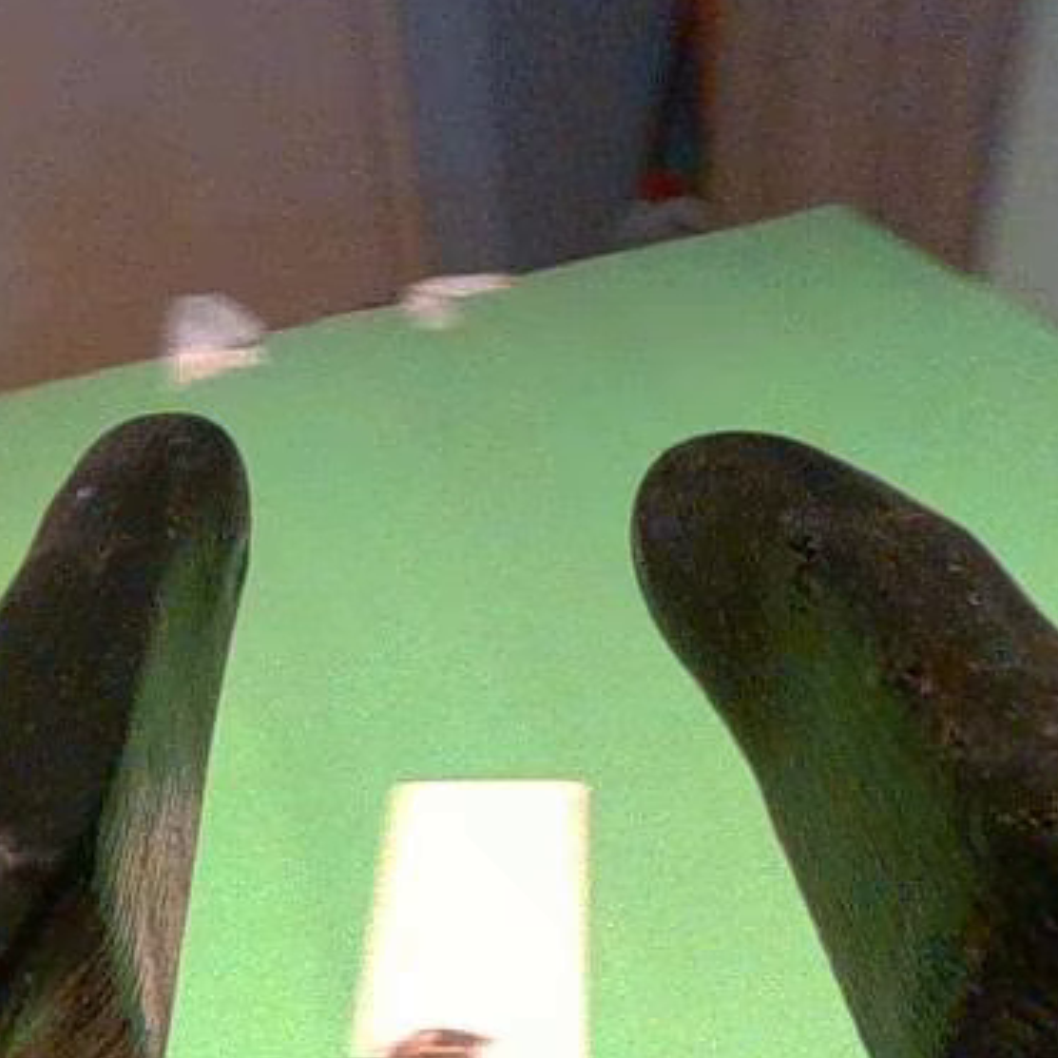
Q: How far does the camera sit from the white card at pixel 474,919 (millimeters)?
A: It's 278 mm away.
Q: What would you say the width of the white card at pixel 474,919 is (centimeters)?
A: roughly 5.4 cm
